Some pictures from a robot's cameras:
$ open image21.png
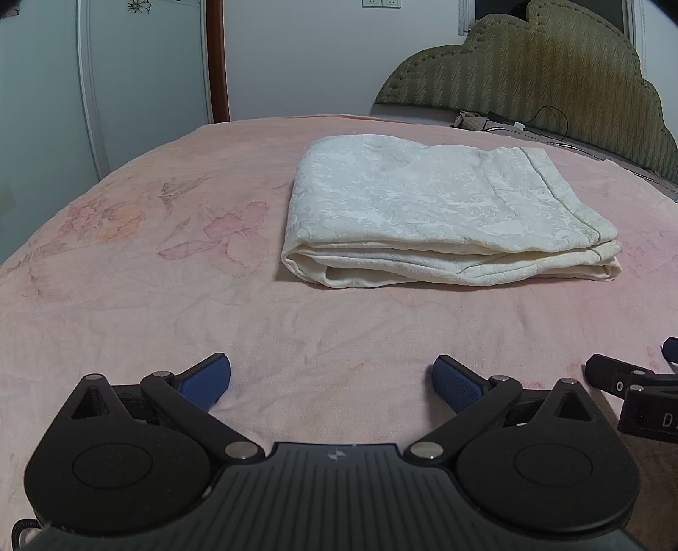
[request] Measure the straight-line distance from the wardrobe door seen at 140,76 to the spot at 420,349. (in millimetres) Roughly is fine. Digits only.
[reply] 1241
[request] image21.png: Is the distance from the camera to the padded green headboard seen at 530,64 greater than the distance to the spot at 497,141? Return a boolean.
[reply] true
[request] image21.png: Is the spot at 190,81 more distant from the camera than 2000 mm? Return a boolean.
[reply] false
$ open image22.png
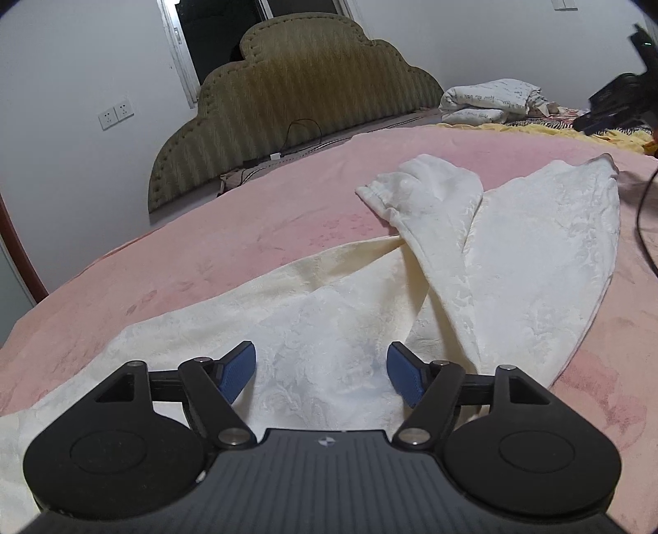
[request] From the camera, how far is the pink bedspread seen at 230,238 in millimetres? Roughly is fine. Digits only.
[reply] 405
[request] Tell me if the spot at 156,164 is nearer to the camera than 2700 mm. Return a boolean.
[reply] true
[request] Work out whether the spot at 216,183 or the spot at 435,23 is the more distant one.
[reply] spot at 435,23
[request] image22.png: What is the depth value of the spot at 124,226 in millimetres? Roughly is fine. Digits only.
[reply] 1247
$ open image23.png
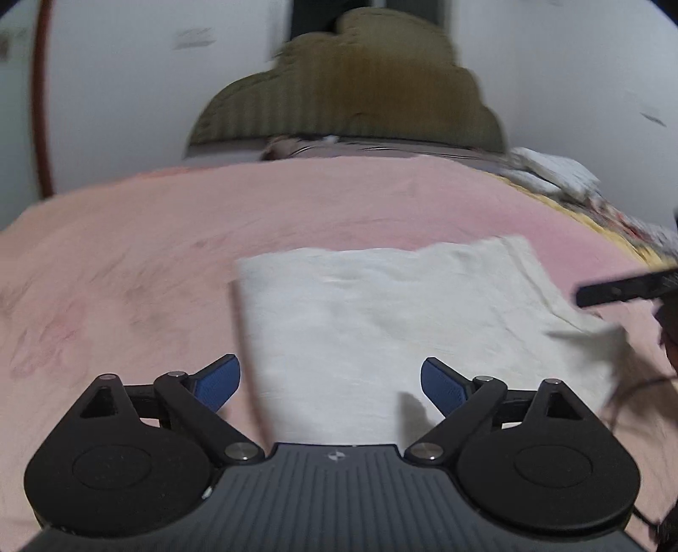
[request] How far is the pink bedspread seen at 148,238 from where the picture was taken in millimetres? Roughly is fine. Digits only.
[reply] 345
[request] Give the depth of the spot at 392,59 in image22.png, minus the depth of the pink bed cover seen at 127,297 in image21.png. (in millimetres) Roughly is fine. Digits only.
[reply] 1490
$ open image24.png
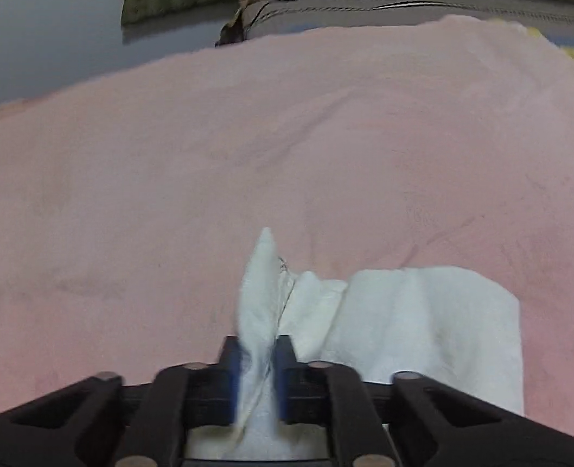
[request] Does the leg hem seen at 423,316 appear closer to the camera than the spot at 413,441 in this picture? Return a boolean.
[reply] false
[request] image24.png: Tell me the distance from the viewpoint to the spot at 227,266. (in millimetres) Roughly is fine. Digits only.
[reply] 211
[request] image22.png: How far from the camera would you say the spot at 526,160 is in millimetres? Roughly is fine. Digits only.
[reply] 403
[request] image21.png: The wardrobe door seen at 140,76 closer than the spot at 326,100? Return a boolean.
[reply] true
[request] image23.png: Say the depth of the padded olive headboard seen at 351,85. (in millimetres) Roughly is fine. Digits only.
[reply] 1393
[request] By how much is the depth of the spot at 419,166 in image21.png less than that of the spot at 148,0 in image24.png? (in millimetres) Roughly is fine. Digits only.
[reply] 767
